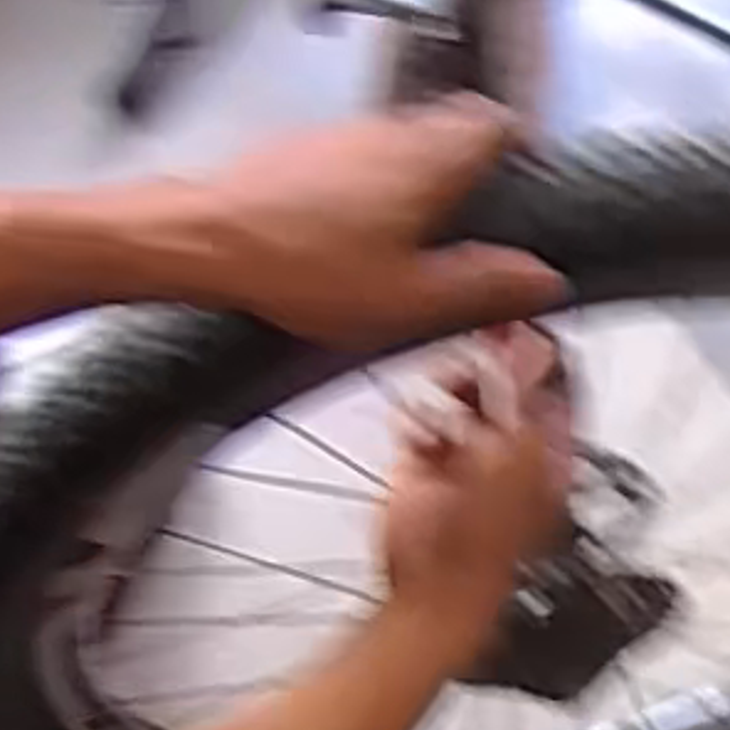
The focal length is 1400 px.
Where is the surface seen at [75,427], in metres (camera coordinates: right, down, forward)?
(-0.122, 0.027, 0.600)

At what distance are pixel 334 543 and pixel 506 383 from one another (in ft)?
0.540

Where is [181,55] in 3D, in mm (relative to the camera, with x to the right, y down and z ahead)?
(-192, -323, 1537)

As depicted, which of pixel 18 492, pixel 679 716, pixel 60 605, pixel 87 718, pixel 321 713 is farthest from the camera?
pixel 679 716

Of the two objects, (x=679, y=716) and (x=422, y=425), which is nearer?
(x=422, y=425)

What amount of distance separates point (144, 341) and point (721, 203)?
0.237m

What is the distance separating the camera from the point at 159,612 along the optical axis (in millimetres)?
757

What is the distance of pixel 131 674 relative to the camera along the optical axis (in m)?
0.800

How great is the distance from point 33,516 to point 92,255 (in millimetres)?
183

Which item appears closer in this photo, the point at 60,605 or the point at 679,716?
the point at 60,605

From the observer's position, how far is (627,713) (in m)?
1.007

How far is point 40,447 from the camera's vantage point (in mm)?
610

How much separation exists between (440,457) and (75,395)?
6.53 inches

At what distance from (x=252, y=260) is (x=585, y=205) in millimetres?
135

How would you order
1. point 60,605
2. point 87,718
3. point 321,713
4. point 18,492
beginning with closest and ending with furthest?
point 321,713 → point 18,492 → point 60,605 → point 87,718

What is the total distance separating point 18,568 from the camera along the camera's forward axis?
2.166 ft

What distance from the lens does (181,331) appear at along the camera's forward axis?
57.2 centimetres

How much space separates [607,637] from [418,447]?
0.815ft

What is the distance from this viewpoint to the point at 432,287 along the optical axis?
1.713 feet

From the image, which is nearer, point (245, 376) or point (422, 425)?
point (245, 376)

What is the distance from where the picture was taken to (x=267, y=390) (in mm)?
599

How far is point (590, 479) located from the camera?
832mm

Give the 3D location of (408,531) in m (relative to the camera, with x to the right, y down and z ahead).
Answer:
(0.019, 0.074, 0.623)
